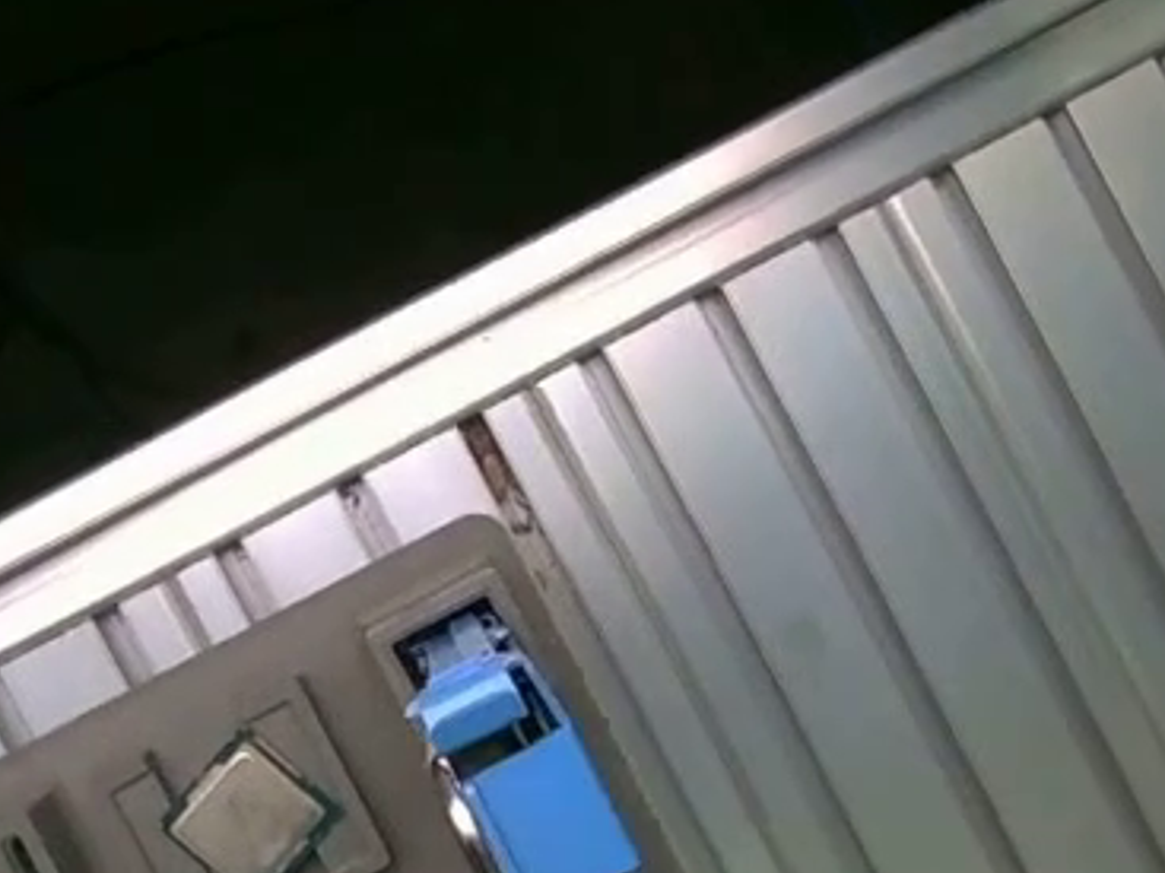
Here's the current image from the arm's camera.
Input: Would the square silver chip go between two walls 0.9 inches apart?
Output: no
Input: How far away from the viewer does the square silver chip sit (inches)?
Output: roughly 13.5 inches
